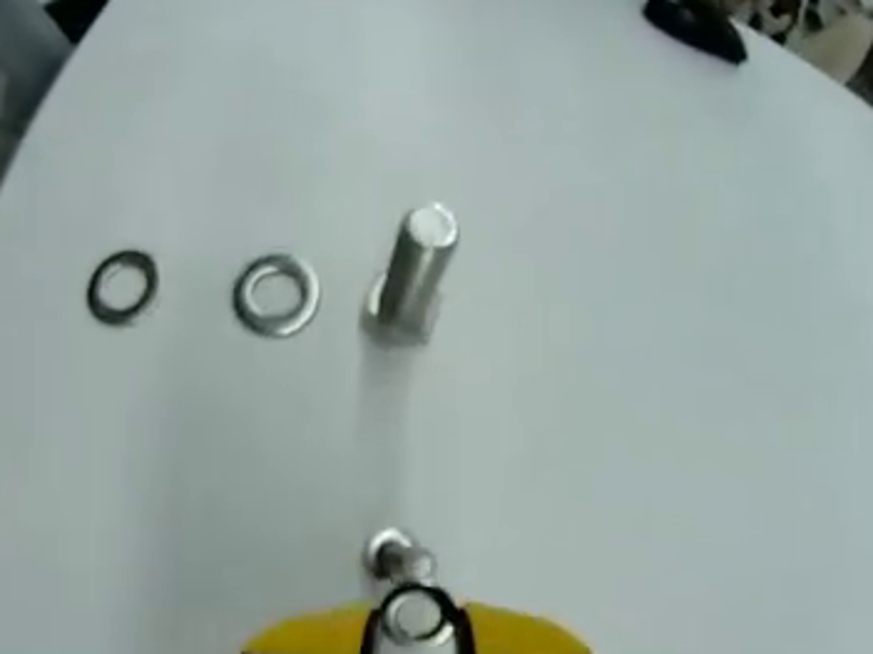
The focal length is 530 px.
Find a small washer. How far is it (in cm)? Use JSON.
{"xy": [272, 324], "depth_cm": 20.5}
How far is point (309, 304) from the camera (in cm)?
21.0
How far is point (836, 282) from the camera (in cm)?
27.7
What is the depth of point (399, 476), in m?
0.20
